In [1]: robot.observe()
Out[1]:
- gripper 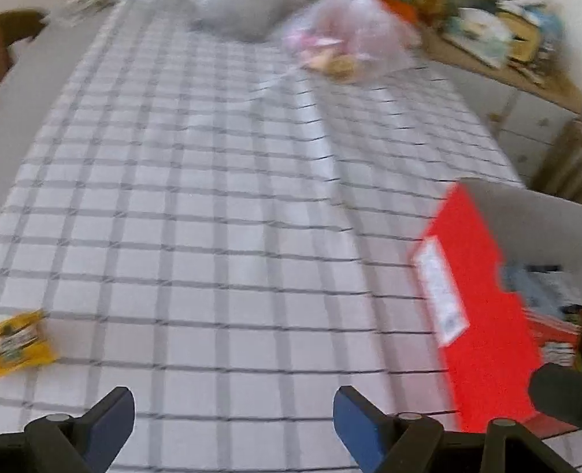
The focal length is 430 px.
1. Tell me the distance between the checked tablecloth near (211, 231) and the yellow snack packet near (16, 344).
20.0 cm
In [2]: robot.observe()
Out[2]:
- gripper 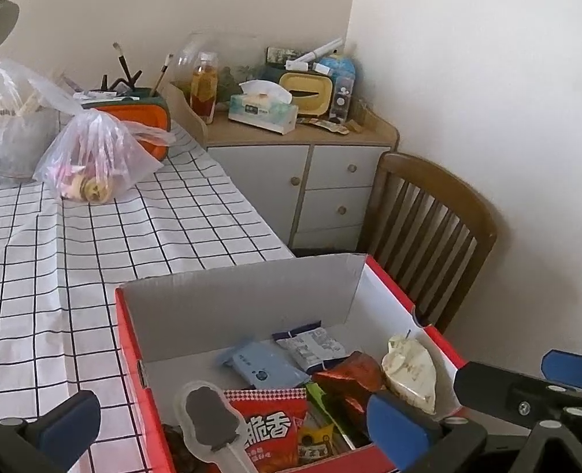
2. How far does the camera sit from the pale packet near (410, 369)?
37.1 cm
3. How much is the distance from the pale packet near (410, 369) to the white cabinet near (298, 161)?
80.3 cm
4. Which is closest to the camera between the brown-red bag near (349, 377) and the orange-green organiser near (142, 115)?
the brown-red bag
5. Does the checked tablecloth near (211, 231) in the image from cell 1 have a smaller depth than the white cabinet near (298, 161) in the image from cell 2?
yes
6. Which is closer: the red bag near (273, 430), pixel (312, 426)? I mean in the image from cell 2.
the red bag near (273, 430)
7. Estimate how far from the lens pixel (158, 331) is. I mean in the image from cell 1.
30.9 cm
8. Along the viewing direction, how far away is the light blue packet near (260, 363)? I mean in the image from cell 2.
42.4 cm
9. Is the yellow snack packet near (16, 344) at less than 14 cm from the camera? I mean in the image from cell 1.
no
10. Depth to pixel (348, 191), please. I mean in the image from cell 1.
47.9 cm
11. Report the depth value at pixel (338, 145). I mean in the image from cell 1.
53.3 cm
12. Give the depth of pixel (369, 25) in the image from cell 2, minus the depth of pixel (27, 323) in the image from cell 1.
100.2 cm
